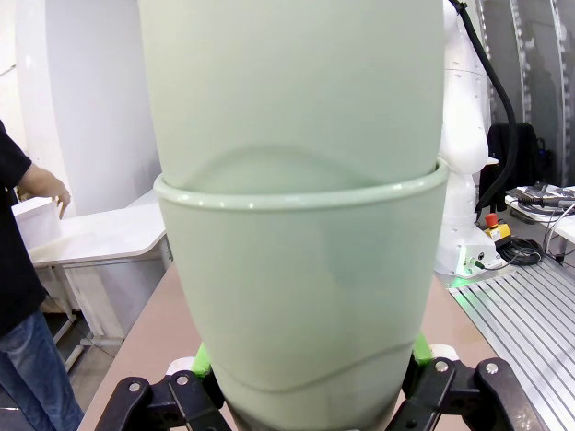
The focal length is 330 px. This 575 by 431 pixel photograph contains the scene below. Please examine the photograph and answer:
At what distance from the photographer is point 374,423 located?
0.310ft

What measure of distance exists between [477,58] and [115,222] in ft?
4.853

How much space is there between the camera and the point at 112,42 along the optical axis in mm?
2113

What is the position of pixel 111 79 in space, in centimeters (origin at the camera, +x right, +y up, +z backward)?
(-131.0, 101.7, -211.1)

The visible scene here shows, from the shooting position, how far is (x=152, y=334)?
0.558 m

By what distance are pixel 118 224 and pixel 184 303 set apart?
85.6 centimetres

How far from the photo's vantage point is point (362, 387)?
0.084m

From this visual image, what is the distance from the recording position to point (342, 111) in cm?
5.8

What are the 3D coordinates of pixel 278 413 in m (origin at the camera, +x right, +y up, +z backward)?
(-0.003, -0.058, -0.087)

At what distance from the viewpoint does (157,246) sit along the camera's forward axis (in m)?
1.151

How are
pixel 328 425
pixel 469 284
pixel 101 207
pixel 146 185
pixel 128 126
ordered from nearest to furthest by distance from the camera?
pixel 328 425
pixel 469 284
pixel 101 207
pixel 128 126
pixel 146 185

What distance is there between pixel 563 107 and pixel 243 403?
3.685 m

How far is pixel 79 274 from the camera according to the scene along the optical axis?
5.747 feet

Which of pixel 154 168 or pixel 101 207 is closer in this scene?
pixel 101 207

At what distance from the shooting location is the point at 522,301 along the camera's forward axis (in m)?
0.671

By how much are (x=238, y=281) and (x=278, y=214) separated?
0.019 meters

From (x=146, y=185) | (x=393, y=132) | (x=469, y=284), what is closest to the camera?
(x=393, y=132)

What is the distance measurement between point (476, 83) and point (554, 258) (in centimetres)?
60.2

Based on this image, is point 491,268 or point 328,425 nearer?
point 328,425

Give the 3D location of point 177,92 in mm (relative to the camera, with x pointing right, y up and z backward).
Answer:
(-22, 25, -61)

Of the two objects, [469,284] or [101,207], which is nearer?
[469,284]

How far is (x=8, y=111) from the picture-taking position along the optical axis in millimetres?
1435

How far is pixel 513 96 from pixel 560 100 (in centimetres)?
73.1
